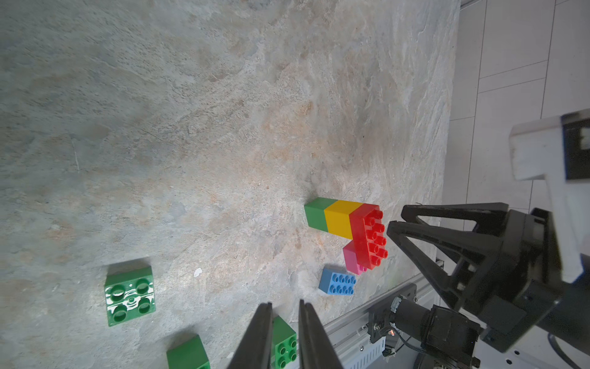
Dragging the mouse pointer from the pink brick @ (347, 250) to the green brick @ (130, 297) in this image, which way would it move, right or left?
left
Suppose the pink brick @ (347, 250) is pushed on its left side, camera view. Does it slide toward the green brick @ (130, 297)?
no
In top-left-origin pixel coordinates, would checking whether the y of the green brick @ (130, 297) is below the y of the yellow lego brick @ (336, 213) numerically return true?
no
